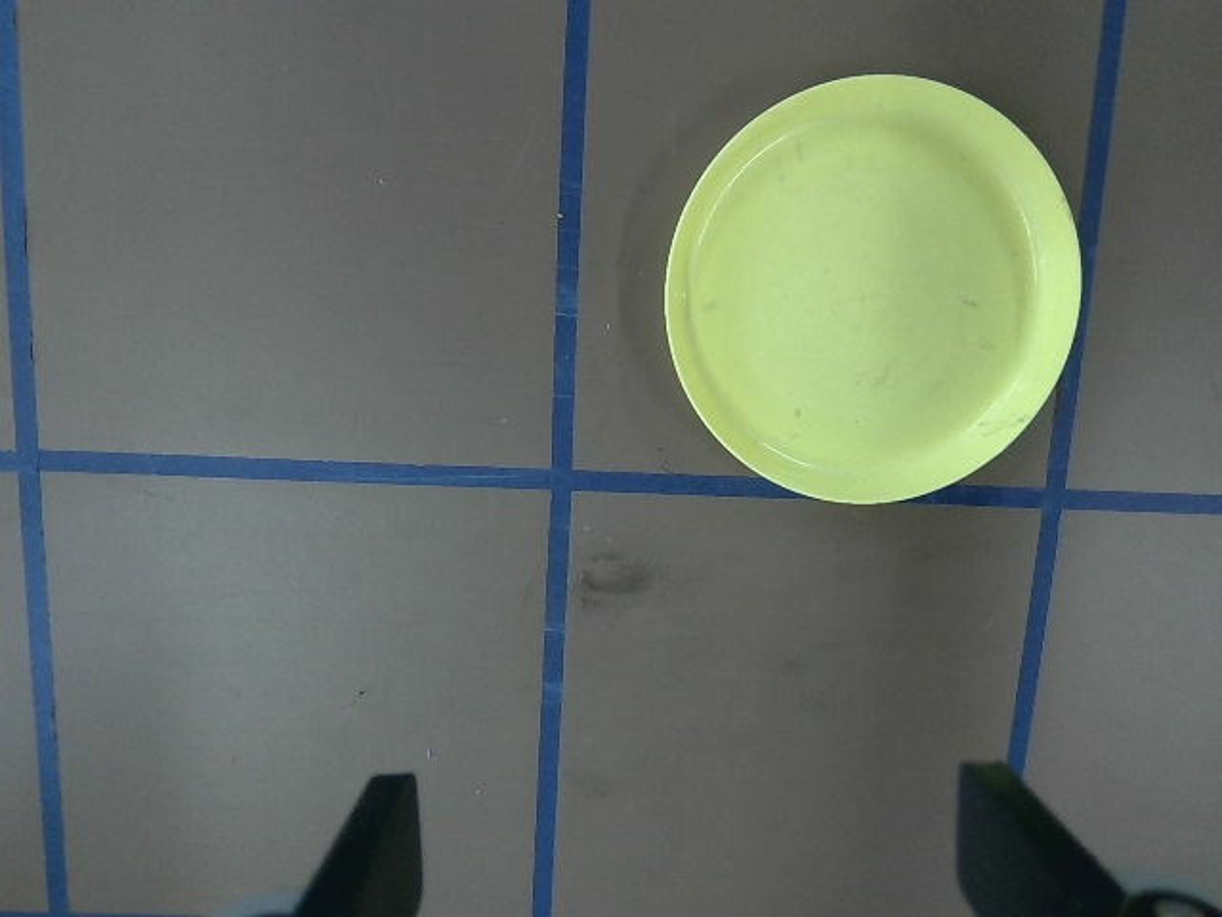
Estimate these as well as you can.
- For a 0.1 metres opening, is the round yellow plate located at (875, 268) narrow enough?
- No
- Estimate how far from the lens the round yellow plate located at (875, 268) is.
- From where the picture was taken, the round yellow plate located at (875, 268) is about 0.399 metres away.
